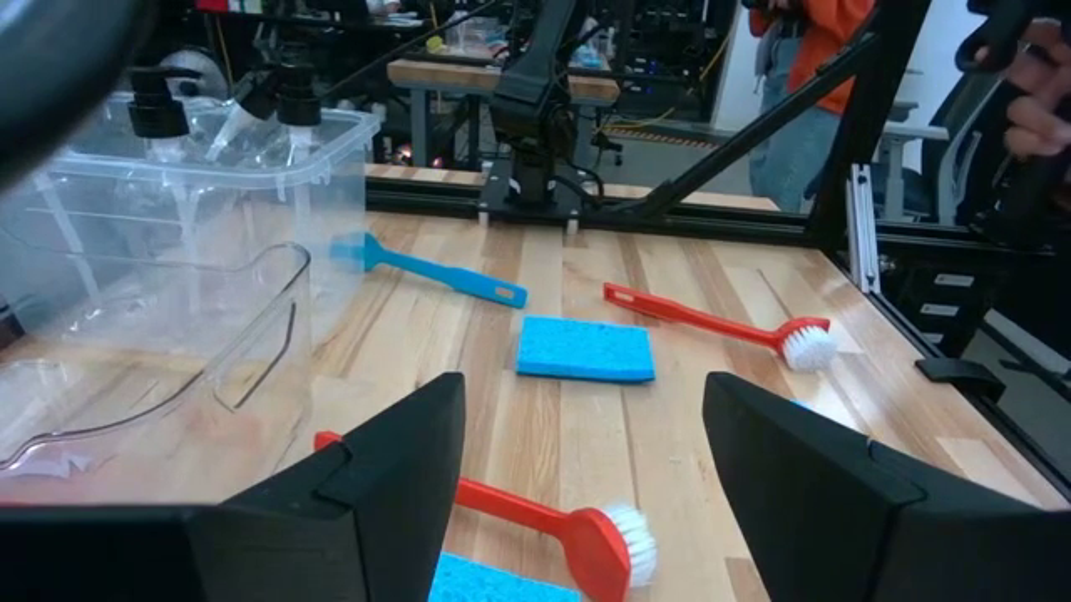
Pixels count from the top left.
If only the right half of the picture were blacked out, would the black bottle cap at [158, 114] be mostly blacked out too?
no
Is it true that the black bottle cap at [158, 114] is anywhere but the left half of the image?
no
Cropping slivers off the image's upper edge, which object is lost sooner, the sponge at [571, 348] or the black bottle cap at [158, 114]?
the black bottle cap
